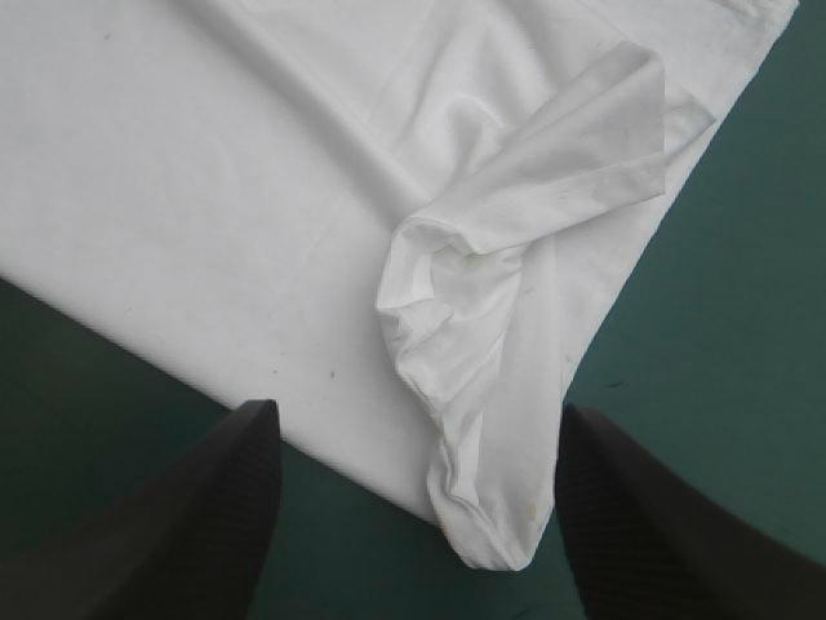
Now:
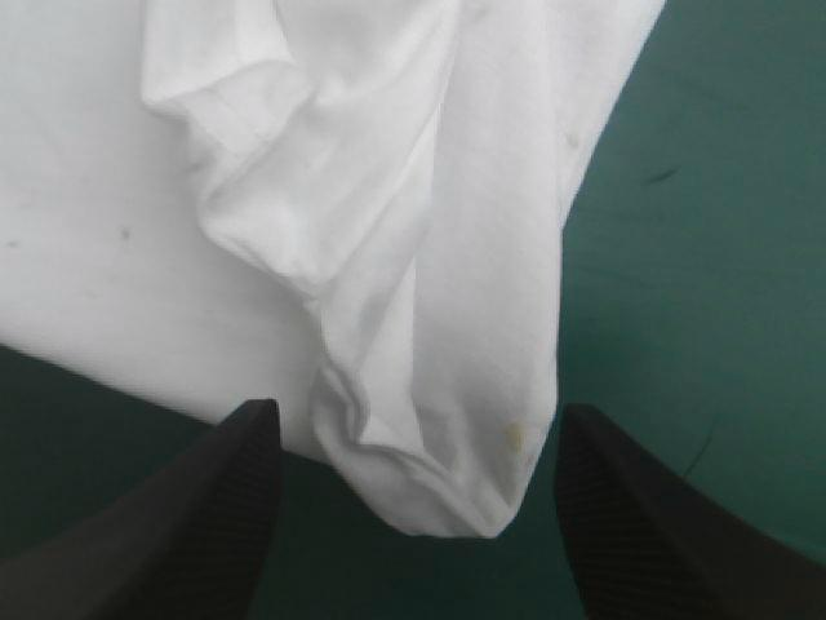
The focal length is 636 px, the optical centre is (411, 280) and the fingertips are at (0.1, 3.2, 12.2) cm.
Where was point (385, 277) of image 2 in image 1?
[474, 405]
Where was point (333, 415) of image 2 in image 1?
[439, 475]
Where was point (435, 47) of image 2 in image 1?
[506, 302]
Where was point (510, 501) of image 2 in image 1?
[527, 554]
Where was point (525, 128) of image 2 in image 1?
[545, 347]
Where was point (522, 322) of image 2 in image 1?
[539, 445]
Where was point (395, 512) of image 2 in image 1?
[463, 545]
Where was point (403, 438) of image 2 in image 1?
[472, 498]
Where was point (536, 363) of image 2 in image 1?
[545, 470]
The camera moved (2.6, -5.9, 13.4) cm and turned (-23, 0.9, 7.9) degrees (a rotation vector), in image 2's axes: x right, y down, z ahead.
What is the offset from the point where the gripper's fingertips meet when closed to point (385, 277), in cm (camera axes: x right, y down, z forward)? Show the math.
In image 1: (474, 405)
Lens distortion: small
With the camera's turn undone = (474, 405) rotated by (23, -0.9, -7.9) degrees = (463, 138)
Disparity in y = 138 - 277 = -139 px
Pixels from centre = 138 - 280 = -142 px
Depth = (focal length · move down - pixels from centre · move ahead) / disparity = (636 · (-5.9) - (-142) · 13.4) / (-139) = (-3752.4 - (-1902.8)) / (-139) = -1849.6 / (-139) = 13.3 cm
Right of the camera = (x - centre x) · depth / focal length = (385 - 411) · 13.3 / 636 = -0.5 cm
Down from the camera = (y - centre y) · depth / focal length = (277 - 280) · 13.3 / 636 = -0.1 cm
From the fingertips = (right, down, depth) - fingertips = (-0.5, -0.1, 13.3) - (0.1, 3.2, 12.2) = (-0.6, -3.3, 1.1) cm
Is that point where the fingertips would close? no
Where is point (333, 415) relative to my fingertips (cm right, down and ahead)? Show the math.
In image 1: (439, 475)
Lens distortion: small
With the camera's turn undone = (439, 475) rotated by (23, -0.9, -7.9) degrees = (436, 210)
Disparity in y = 210 - 415 = -205 px
Pixels from centre = 210 - 280 = -70 px
Depth = (focal length · move down - pixels from centre · move ahead) / disparity = (636 · (-5.9) - (-70) · 13.4) / (-205) = (-3752.4 - (-938)) / (-205) = -2814.4 / (-205) = 13.7 cm
Right of the camera = (x - centre x) · depth / focal length = (333 - 411) · 13.7 / 636 = -1.7 cm
Down from the camera = (y - centre y) · depth / focal length = (415 - 280) · 13.7 / 636 = 2.9 cm
From the fingertips = (right, down, depth) - fingertips = (-1.7, 2.9, 13.7) - (0.1, 3.2, 12.2) = (-1.8, -0.3, 1.5) cm
Is that point where the fingertips would close? maybe
